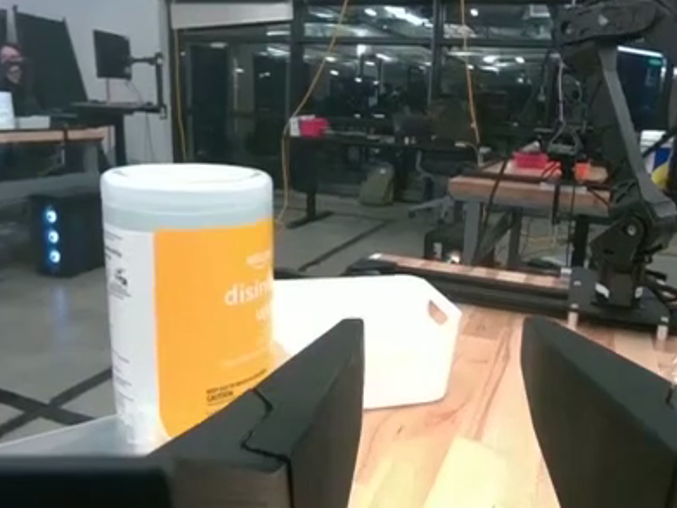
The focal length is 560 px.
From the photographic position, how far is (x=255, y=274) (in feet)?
1.231

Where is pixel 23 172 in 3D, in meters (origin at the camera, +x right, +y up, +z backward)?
(-1.946, 0.509, -3.684)

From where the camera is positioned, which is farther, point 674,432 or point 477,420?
point 477,420

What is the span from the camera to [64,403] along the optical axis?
7.335ft

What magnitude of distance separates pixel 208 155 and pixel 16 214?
1.844 m

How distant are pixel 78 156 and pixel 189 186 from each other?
3911 mm

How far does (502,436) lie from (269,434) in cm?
45.2

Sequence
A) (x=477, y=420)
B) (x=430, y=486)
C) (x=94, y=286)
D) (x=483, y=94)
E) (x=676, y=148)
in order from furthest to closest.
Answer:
(x=483, y=94), (x=94, y=286), (x=676, y=148), (x=477, y=420), (x=430, y=486)

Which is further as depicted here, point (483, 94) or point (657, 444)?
point (483, 94)

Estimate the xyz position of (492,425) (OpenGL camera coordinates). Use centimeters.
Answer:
(13.6, -15.0, -48.3)

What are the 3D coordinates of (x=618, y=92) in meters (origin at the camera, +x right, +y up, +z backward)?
(0.354, 0.204, -0.668)

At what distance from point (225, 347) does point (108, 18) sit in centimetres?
523.5

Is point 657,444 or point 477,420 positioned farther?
point 477,420

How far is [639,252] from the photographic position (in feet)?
2.188

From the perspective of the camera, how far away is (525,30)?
169.55 inches

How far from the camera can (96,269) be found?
3811 mm

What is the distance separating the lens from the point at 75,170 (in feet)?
12.679

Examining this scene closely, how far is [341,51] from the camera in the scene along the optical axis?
4924 mm

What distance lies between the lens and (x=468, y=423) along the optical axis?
0.486 m

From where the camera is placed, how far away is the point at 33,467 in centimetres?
3.7

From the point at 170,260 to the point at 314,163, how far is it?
480.9 cm

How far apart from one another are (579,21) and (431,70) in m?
4.212

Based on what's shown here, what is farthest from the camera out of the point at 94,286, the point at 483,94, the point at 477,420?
the point at 483,94
